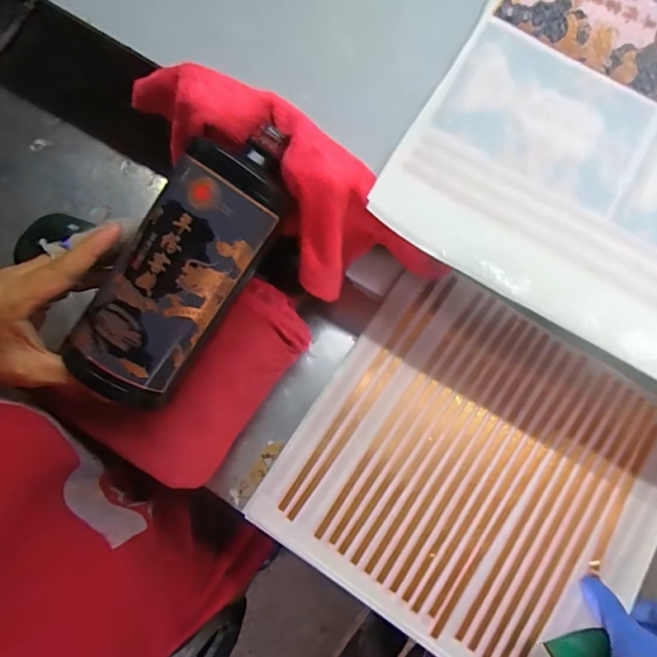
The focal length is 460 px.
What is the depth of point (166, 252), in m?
0.270
